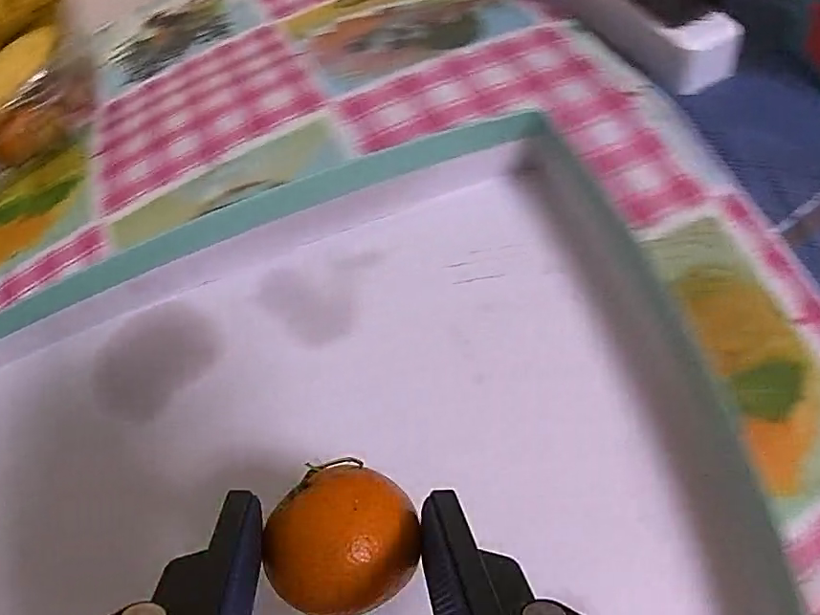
Looking through the camera, the empty white teal-rimmed tray is about 20.3 cm away.
The width of the orange mandarin is 3.2 cm.
